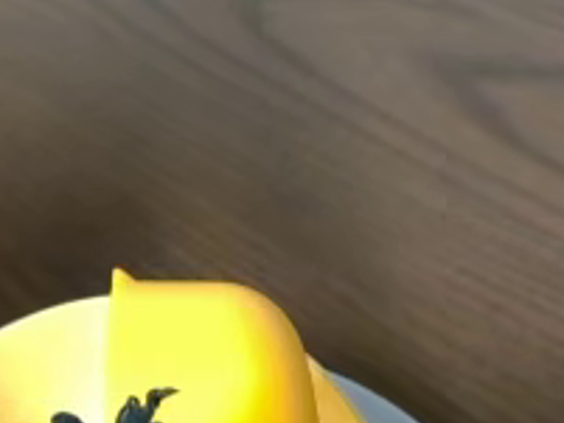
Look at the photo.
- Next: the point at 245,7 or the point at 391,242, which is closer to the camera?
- The point at 391,242 is the nearer one.
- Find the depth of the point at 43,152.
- That's 39.1 centimeters.
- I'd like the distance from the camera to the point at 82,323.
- Depth: 22.6 centimeters.
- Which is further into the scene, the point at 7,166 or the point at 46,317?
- The point at 7,166 sits farther back.
